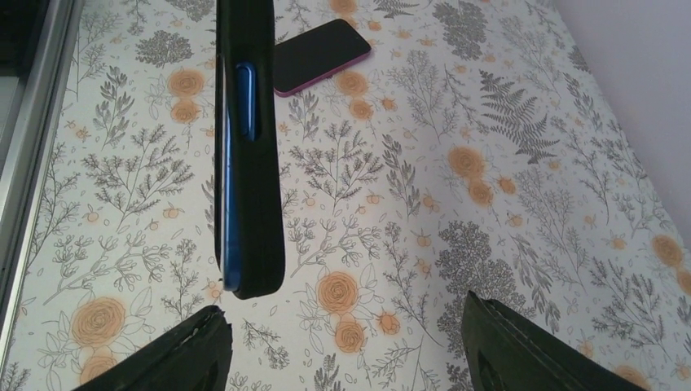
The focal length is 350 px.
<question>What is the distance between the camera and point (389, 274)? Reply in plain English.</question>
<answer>About 349 mm from the camera.</answer>
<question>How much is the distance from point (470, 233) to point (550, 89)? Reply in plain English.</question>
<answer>It's about 280 mm.</answer>
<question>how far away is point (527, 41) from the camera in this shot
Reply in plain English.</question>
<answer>The camera is 540 mm from point (527, 41).</answer>
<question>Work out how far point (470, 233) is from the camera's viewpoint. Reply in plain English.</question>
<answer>I'd estimate 383 mm.</answer>
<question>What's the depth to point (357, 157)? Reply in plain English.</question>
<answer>I'd say 398 mm.</answer>
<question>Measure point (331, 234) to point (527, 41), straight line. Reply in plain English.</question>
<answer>Somewhere around 449 mm.</answer>
